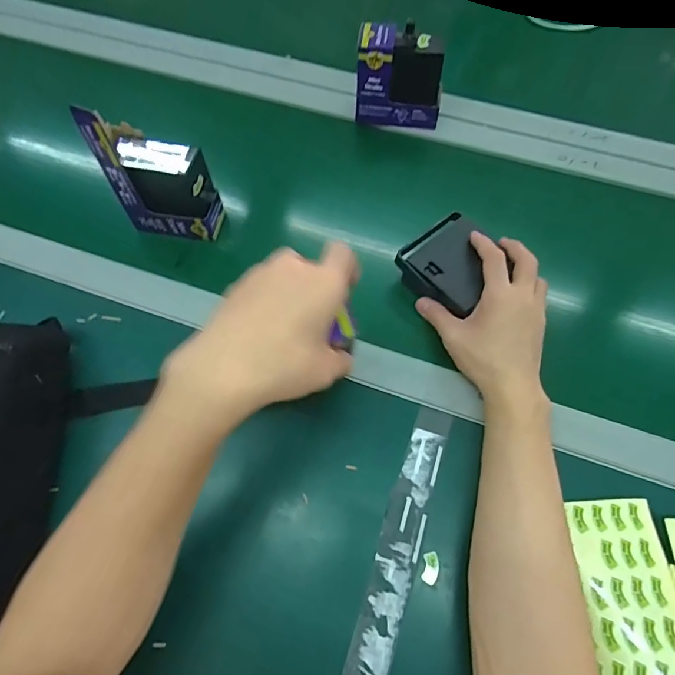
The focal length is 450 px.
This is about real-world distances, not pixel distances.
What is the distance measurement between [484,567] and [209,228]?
42.0 cm

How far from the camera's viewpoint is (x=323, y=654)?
394 mm

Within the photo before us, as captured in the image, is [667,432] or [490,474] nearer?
[490,474]

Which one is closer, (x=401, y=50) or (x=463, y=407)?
(x=463, y=407)

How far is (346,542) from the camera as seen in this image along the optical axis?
17.16 inches

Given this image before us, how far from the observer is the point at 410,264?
45.5 centimetres

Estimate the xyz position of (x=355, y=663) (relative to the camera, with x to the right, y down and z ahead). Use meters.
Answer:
(0.013, 0.244, 0.340)

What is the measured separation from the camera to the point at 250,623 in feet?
1.320

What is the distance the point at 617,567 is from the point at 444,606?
0.136 m

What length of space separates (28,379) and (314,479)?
0.271m

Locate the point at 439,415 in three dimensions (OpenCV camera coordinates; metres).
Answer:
(0.093, 0.071, 0.413)

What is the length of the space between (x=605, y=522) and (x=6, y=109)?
1.924 m

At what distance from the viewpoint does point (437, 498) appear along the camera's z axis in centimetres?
38.6

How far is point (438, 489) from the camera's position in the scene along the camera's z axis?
38.9 centimetres

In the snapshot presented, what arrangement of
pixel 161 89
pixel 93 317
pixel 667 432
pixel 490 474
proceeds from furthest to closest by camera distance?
1. pixel 161 89
2. pixel 667 432
3. pixel 93 317
4. pixel 490 474

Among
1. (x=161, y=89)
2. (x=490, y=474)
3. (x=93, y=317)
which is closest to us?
(x=490, y=474)

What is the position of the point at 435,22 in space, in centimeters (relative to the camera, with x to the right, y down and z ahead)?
(18.4, -59.0, 84.9)

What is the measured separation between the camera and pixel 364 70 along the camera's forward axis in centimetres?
53.1

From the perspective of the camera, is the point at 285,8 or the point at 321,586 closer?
the point at 321,586

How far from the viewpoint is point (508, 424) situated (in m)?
0.360

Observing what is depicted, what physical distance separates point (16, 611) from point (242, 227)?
115.3 cm

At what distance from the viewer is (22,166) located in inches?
64.54

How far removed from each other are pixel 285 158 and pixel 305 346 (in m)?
1.042
